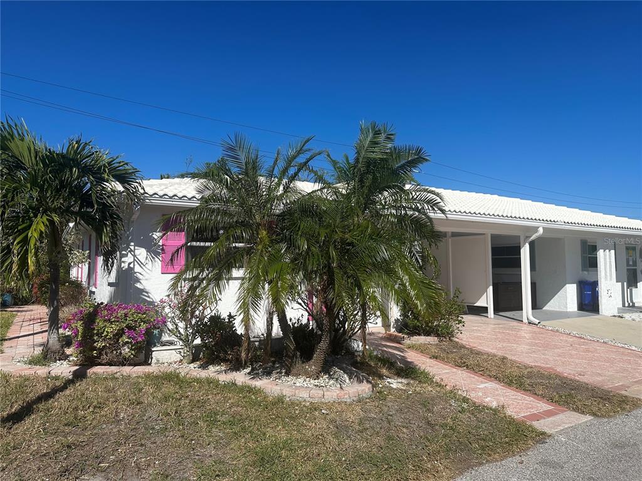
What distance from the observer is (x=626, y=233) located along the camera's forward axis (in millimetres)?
15070

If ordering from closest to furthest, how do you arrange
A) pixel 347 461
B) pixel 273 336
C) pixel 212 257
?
pixel 347 461, pixel 212 257, pixel 273 336

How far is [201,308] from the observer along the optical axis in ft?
23.0

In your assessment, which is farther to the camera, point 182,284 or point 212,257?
point 182,284

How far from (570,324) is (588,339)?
182 centimetres

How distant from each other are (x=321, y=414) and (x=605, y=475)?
2.77m

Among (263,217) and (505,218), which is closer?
(263,217)

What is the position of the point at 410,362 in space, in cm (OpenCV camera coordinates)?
(161, 220, 789)

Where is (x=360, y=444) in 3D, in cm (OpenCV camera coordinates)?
(39, 200, 429)

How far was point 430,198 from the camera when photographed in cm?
725

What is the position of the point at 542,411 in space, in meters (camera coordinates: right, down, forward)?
(2.89, 2.22, 5.73)

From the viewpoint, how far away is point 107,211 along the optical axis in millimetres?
6773

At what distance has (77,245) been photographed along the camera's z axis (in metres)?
12.1

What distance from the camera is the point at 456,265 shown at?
14.1 meters

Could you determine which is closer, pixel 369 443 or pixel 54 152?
pixel 369 443

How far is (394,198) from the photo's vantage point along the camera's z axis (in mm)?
6473

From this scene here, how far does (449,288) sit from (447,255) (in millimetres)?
1041

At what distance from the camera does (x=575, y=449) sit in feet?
14.9

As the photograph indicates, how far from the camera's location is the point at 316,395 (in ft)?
18.0

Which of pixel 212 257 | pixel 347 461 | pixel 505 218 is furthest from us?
pixel 505 218

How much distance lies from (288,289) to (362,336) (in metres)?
1.71

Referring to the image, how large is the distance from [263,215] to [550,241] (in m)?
12.6

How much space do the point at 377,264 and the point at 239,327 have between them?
3.41 meters
